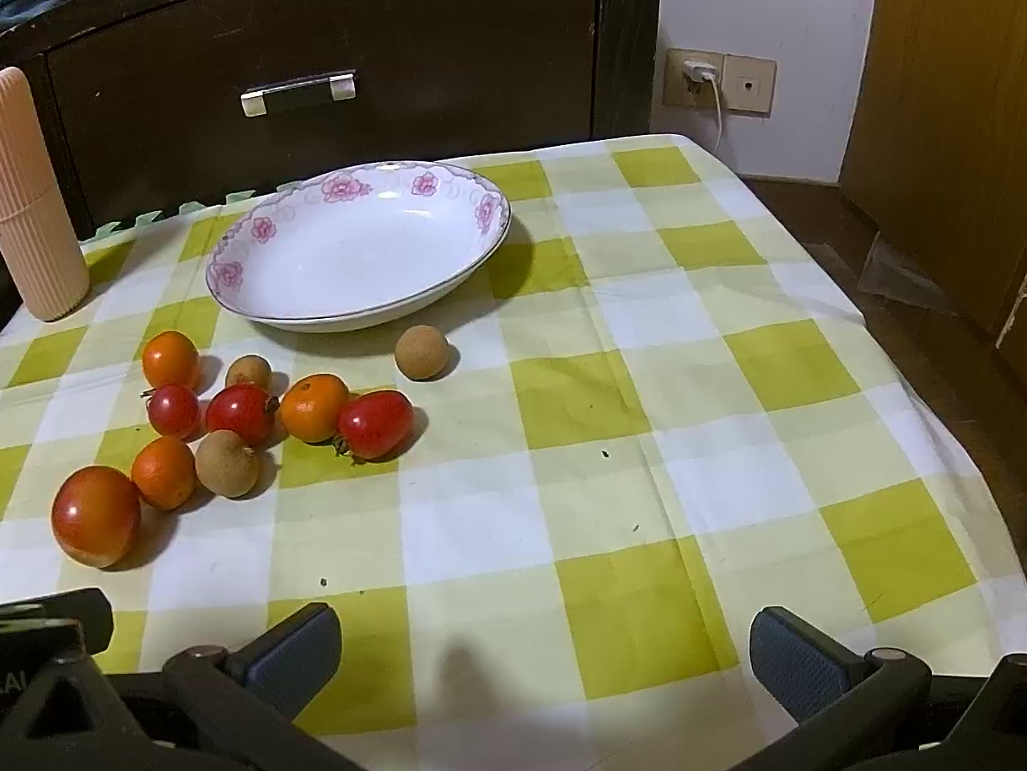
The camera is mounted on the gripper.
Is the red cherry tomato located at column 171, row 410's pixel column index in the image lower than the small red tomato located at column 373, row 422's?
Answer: yes
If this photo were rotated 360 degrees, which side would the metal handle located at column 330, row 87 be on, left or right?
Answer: left
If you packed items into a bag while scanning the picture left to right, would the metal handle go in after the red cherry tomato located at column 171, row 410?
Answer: yes
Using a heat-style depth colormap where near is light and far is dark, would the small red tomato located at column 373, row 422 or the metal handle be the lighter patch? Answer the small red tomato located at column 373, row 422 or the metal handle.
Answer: the small red tomato
